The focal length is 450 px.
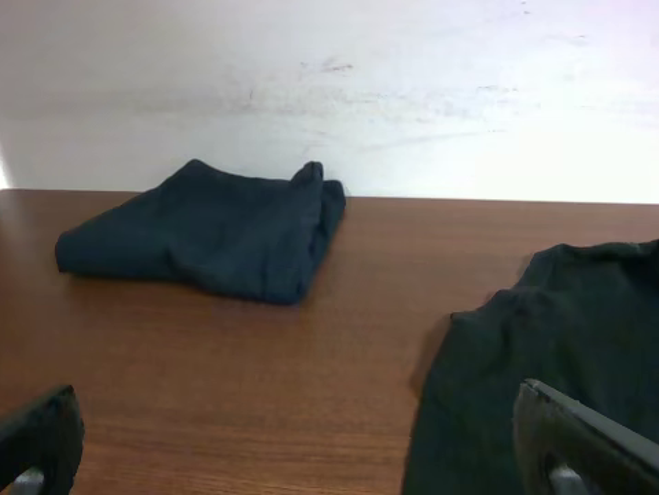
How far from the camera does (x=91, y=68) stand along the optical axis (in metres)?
0.57

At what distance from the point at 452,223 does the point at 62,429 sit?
52.4cm

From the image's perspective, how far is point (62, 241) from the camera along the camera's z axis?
43.7cm

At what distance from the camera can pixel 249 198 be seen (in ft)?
1.80

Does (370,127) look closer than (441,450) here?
No

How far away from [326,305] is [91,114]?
1.487 ft

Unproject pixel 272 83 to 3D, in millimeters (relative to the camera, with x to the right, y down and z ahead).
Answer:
(-74, -210, 568)

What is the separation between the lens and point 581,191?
61.3cm

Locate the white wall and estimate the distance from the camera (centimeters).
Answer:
[411,95], 56.4 centimeters

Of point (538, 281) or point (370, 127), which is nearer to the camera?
point (538, 281)

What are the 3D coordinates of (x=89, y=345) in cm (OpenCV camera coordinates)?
(-20.2, 8.3, 36.0)

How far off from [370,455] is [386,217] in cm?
34.8

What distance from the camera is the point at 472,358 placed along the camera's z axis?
1.135ft

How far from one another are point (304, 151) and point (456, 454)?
0.43 metres

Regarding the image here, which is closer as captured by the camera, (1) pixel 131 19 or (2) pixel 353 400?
(2) pixel 353 400

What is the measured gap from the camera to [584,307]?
15.70 inches

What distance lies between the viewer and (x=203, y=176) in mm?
575

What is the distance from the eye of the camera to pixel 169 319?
39.2 cm
